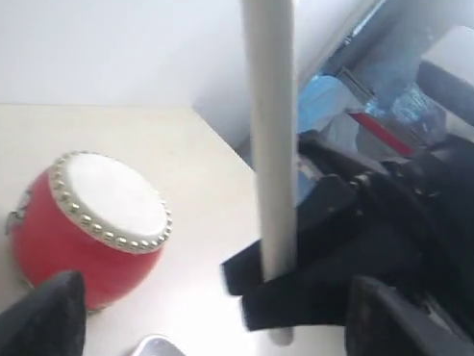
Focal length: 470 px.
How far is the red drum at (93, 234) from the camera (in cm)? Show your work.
Real size ≈ 13.4 cm
Edge pixels: (27, 188), (148, 273)
Apparent size = √((148 − 27)² + (273 − 188)²) = 148 px
Depth = focal length × real size / apparent size = 470 × 13.4 / 148 = 42.6 cm
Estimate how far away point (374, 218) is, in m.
0.19
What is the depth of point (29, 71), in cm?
61.6
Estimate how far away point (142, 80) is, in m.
0.83
